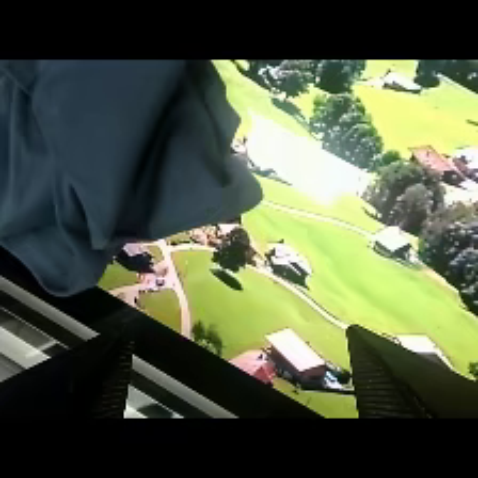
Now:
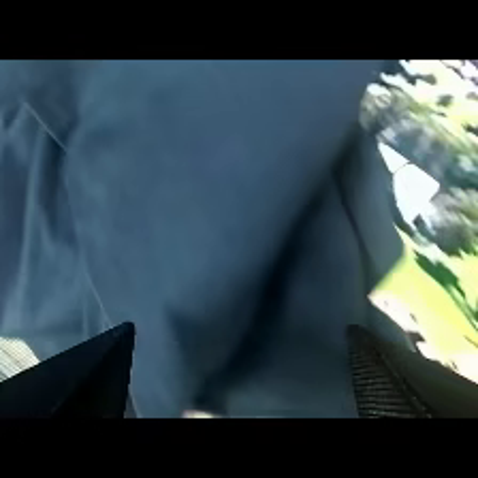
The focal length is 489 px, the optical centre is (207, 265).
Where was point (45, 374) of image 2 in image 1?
on the gripper
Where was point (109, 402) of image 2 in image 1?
on the gripper
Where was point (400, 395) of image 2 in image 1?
on the gripper
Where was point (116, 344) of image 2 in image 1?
on the gripper
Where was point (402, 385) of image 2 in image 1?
on the gripper
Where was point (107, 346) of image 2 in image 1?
on the gripper
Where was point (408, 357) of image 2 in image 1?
on the gripper
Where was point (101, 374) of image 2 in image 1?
on the gripper
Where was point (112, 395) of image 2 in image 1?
on the gripper
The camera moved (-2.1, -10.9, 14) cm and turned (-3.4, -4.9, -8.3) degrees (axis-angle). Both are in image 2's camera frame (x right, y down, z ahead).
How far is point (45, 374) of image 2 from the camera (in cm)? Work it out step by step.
Same point in image 1: it moves with the camera, so can't triangulate
Estimated depth ≈ 12.3 cm
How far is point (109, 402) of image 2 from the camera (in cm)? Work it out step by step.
Same point in image 1: it moves with the camera, so can't triangulate
Estimated depth ≈ 14.9 cm
